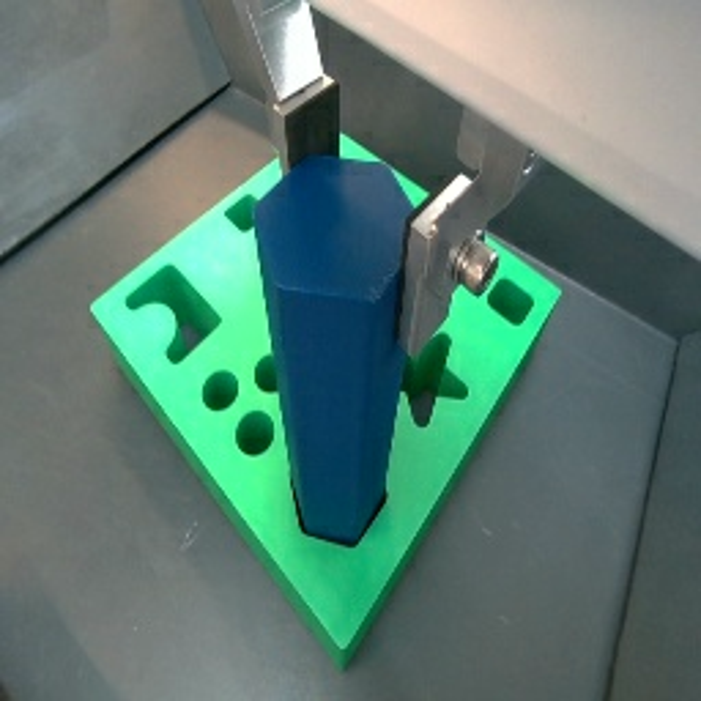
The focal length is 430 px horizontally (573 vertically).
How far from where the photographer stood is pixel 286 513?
0.702 ft

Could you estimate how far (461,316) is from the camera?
0.278 metres

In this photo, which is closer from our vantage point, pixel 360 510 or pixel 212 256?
pixel 360 510

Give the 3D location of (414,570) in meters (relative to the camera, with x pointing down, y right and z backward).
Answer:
(0.098, 0.043, -0.251)

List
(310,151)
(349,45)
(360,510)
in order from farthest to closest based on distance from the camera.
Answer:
1. (349,45)
2. (360,510)
3. (310,151)

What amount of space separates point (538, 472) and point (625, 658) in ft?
0.287

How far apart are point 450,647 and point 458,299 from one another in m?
0.158

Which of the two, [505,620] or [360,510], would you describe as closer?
[360,510]

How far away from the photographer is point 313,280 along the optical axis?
0.388 ft

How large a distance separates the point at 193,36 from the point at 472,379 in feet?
1.459

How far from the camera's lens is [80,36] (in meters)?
0.419

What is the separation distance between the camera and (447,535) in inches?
10.30

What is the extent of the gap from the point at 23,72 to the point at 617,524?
555 mm

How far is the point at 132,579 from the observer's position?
0.246 metres

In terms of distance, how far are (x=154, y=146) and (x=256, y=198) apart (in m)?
0.192

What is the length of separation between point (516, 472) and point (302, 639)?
157 mm

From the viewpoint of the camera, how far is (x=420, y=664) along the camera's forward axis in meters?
0.229

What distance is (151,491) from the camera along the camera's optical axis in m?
0.271

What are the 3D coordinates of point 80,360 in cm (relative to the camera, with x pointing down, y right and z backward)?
(0.5, -19.6, -31.7)

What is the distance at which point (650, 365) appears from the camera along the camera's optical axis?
1.071ft

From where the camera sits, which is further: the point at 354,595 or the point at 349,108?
the point at 349,108

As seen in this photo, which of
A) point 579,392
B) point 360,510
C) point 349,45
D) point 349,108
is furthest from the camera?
point 349,108

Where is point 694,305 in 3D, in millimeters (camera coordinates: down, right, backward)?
(-26, 266, -320)
